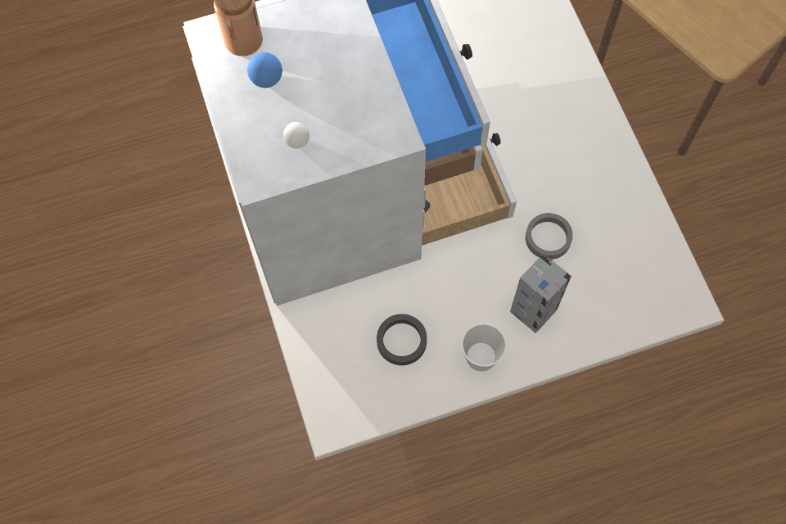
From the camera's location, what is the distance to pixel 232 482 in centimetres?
285.1

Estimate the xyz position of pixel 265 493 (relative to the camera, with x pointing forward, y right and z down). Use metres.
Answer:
(2.840, -0.353, 0.642)

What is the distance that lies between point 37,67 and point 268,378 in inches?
52.30

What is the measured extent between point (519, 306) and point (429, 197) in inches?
12.47

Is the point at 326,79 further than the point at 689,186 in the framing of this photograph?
No

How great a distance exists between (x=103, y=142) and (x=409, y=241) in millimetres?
1593

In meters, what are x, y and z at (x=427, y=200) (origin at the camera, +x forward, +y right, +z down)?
(2.160, 0.073, -0.131)

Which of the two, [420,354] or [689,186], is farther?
[689,186]

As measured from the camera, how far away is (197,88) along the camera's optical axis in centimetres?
332.2

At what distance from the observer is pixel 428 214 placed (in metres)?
2.15

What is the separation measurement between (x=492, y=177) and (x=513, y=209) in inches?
3.21

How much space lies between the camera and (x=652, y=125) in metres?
3.25

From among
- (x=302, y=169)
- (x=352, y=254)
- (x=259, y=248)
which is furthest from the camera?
(x=352, y=254)

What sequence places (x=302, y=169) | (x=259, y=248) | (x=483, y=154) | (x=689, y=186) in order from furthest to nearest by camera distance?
(x=689, y=186), (x=483, y=154), (x=259, y=248), (x=302, y=169)

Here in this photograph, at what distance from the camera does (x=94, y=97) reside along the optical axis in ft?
10.88

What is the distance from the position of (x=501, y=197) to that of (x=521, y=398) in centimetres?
98.8

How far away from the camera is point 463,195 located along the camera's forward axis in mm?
2164

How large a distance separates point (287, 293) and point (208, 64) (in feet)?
1.69

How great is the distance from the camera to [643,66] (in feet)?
10.95

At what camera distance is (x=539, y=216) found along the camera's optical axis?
84.09 inches

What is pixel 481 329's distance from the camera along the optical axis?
2.01 m

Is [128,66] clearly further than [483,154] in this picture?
Yes

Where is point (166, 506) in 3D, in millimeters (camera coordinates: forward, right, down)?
(2829, -626, 676)
